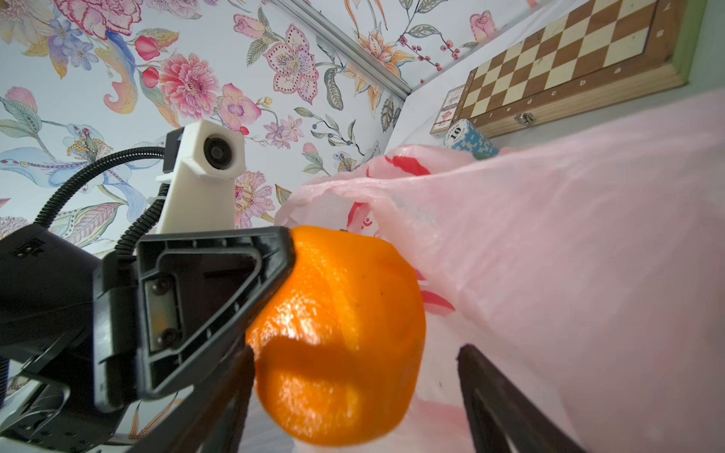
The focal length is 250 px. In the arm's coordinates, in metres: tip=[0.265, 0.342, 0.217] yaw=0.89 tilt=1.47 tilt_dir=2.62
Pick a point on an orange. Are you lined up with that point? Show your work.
Orange: pixel (341, 313)
Going straight down, the gripper lands at: (350, 359)
Gap right in the image ~ 0.017 m, after correcting for the viewing angle (in raw pixels, the point is left of the landing spot)
Gap up in the image ~ 0.003 m
Image right, in the arm's axes = (cos(yaw), sin(yaw)) = (cos(0.89), sin(0.89)) = (0.629, 0.777)
Image up, in the arm's axes = (-sin(yaw), cos(yaw)) = (-0.777, 0.629)
Move = gap right * image right + gap up * image up = 0.017 * (0.629, 0.777) + 0.003 * (-0.777, 0.629) = (0.008, 0.015) m
New position = tip + move = (0.265, 0.342) + (0.008, 0.015) = (0.273, 0.357) m
Length of the move = sqrt(0.008**2 + 0.015**2) = 0.017 m
Lined up (within 0.02 m)? 0.017 < 0.02, so yes
